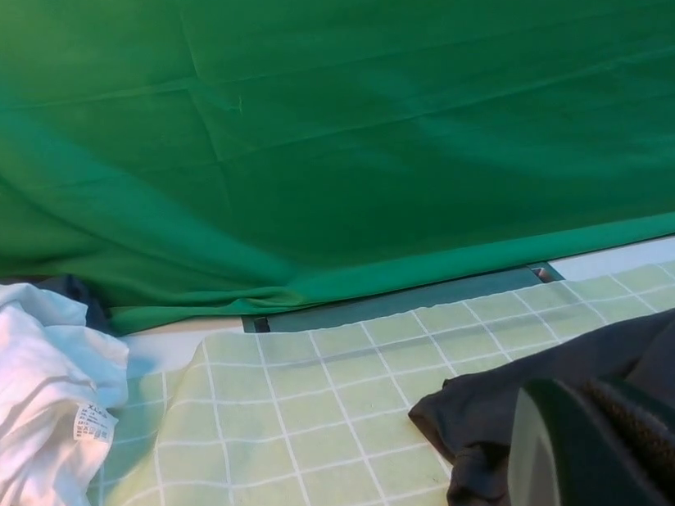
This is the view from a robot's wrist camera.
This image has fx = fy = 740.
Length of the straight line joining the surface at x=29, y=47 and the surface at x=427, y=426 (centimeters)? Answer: 41.6cm
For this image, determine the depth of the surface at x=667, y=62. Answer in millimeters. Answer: 695mm
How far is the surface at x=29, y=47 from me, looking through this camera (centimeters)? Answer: 56.4cm
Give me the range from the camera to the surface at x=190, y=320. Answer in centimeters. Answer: 67.9cm
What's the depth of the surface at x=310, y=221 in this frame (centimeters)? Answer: 67.6cm
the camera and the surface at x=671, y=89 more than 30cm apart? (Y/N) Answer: Y
